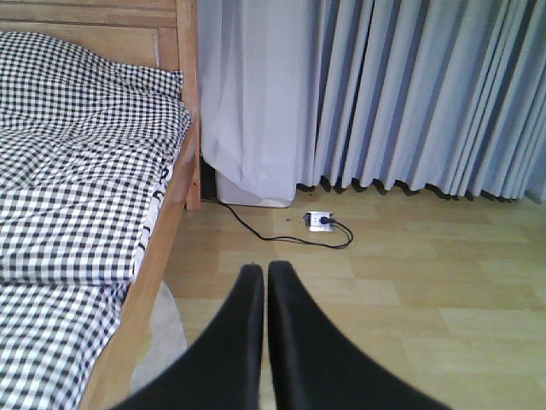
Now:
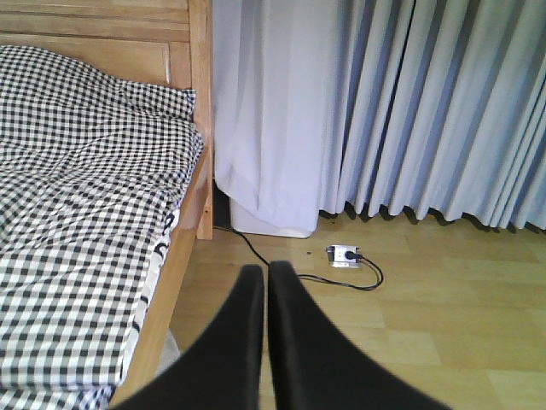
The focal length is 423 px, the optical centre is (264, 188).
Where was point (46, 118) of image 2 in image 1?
[52, 94]
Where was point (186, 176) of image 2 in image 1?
[177, 142]
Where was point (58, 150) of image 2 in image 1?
[63, 122]
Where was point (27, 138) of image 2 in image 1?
[36, 112]
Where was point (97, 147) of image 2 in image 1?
[98, 119]
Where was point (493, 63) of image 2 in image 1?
[446, 47]
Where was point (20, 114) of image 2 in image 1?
[29, 90]
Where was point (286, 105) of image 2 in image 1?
[264, 85]
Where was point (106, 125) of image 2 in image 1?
[104, 101]
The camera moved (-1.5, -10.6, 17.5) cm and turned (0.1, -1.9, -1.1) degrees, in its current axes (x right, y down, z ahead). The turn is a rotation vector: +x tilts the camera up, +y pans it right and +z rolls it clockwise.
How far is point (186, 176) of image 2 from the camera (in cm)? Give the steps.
Same point in image 1: (177, 142)
Lens distortion: small
With the camera's turn undone = (177, 142) rotated by (-0.1, 1.9, 1.1) degrees = (192, 142)
Shift in y = 142 - 176 = -34 px
Pixels from centre = 142 - 188 = -46 px
Depth = (focal length · move down - pixels from centre · move ahead) / shift = (423 · (-10.6) - (-46) · 17.5) / (-34) = (-4483.8 - (-805)) / (-34) = -3678.8 / (-34) = 108.2 cm
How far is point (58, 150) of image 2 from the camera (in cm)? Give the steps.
Same point in image 1: (63, 122)
Lens distortion: small
With the camera's turn undone = (63, 122) rotated by (-0.1, 1.9, 1.1) degrees = (81, 120)
Shift in y = 120 - 150 = -30 px
Pixels from centre = 120 - 188 = -68 px
Depth = (focal length · move down - pixels from centre · move ahead) / shift = (423 · (-10.6) - (-68) · 17.5) / (-30) = (-4483.8 - (-1190)) / (-30) = -3293.8 / (-30) = 109.8 cm
